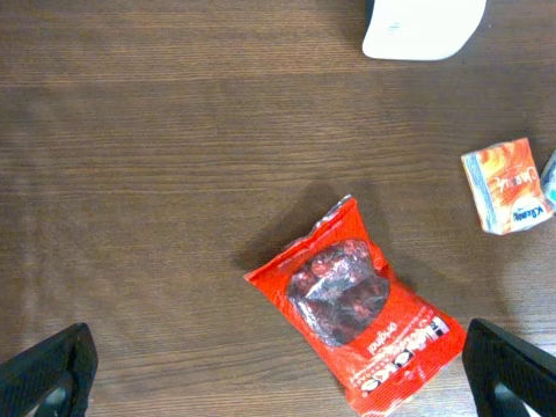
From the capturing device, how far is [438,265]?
0.343 metres

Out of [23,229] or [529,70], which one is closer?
[23,229]

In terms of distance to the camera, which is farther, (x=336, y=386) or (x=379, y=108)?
(x=379, y=108)

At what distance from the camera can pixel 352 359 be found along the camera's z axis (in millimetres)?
301

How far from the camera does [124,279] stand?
0.333 meters

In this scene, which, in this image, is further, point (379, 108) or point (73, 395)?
point (379, 108)

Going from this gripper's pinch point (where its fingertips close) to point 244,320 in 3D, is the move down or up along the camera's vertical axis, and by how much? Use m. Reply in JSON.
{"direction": "down", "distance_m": 0.065}

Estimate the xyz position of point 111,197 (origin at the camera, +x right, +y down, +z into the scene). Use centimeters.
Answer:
(-14.9, -1.0, 34.0)

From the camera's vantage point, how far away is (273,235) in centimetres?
34.1

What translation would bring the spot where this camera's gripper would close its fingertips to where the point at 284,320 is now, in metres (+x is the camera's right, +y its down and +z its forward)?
(0.005, 0.066, 0.240)

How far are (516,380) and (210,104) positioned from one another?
0.325m

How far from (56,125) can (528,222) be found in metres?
0.432

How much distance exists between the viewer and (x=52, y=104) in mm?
345

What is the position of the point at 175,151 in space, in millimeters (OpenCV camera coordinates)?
(-93, -52, 345)

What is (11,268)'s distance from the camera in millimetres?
331

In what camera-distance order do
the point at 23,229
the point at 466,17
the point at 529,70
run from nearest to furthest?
1. the point at 466,17
2. the point at 23,229
3. the point at 529,70

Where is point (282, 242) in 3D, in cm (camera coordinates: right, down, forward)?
(0.4, 3.1, 34.1)

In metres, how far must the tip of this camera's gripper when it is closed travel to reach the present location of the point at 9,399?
0.056

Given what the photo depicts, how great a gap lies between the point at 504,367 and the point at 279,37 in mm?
345

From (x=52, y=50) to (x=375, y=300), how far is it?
0.368m

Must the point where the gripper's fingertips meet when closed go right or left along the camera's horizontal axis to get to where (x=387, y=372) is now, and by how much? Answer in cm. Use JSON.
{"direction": "right", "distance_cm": 8.9}

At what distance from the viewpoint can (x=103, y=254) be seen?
1.098 ft

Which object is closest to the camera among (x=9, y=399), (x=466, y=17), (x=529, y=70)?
(x=9, y=399)

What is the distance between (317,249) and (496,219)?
0.160 metres

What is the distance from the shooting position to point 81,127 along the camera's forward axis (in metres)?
0.344

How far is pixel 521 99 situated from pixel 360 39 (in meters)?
0.167

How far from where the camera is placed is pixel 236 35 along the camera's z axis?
357 millimetres
